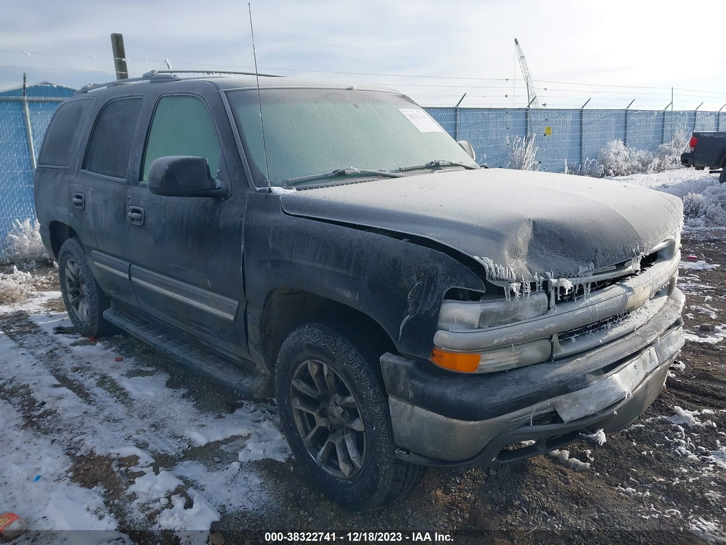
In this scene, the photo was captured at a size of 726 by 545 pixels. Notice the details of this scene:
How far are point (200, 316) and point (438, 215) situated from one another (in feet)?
5.57

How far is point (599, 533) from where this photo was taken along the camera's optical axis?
232cm

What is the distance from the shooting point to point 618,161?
1962 centimetres

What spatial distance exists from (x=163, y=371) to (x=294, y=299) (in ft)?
6.49

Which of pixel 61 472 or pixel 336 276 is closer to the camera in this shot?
pixel 336 276

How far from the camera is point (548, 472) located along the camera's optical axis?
2760 millimetres

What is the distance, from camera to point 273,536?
2.42 meters

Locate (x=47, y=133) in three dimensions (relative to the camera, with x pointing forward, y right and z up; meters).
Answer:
(5.10, -2.98, 1.31)

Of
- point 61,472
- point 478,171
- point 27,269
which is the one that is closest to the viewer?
point 61,472

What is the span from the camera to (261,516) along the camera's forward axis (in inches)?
99.6

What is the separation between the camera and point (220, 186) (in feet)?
9.57

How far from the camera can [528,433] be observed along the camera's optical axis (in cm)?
204

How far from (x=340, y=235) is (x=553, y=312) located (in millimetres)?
918

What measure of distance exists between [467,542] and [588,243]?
1.36 meters

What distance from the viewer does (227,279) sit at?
2.92 m

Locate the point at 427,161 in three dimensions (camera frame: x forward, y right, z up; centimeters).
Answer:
(341, 41, 70)

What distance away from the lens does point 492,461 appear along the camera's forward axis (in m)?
2.11

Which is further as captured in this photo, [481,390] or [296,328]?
[296,328]

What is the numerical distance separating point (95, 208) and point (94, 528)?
249 centimetres

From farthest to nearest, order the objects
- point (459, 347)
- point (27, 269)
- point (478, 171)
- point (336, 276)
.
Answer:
point (27, 269) → point (478, 171) → point (336, 276) → point (459, 347)

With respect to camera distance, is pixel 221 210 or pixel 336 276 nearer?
pixel 336 276

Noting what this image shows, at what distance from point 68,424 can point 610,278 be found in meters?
3.25

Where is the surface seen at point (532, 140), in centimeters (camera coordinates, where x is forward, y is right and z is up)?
(1524, 478, 373)
